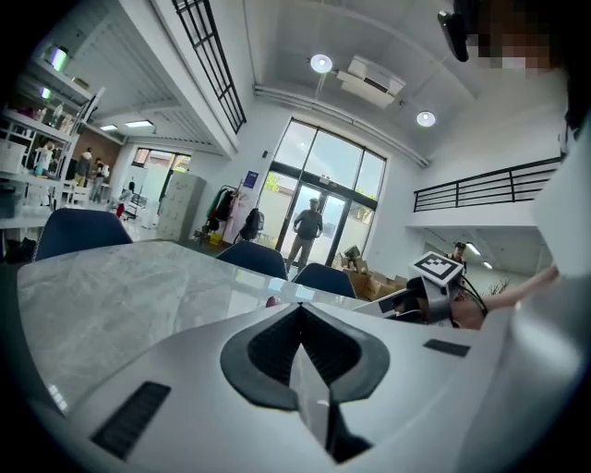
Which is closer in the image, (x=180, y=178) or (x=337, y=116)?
(x=180, y=178)

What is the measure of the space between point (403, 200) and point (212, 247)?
5737 millimetres

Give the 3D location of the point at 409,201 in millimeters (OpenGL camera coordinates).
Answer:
(3734, 1097, -3868)

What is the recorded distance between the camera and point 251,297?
15.87 inches

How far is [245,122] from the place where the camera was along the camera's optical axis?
11.104 feet

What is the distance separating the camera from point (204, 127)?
2.054m

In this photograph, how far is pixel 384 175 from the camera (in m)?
3.975

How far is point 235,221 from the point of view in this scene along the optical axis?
3319 mm

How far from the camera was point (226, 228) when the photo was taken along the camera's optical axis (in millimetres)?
3072

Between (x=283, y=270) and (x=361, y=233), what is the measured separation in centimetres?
394.6

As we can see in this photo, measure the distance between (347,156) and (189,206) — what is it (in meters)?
4.818

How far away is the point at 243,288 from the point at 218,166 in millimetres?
4149

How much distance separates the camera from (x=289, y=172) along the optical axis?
12.548 ft

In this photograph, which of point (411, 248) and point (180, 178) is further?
point (411, 248)

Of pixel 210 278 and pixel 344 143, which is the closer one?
pixel 210 278

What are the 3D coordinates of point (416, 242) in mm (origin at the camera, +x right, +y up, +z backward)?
(4038, -270, -3925)

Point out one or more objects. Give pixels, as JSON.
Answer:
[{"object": "eggplant", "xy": [270, 301]}, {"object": "table", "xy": [128, 296]}]

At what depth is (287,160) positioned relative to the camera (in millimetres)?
3826
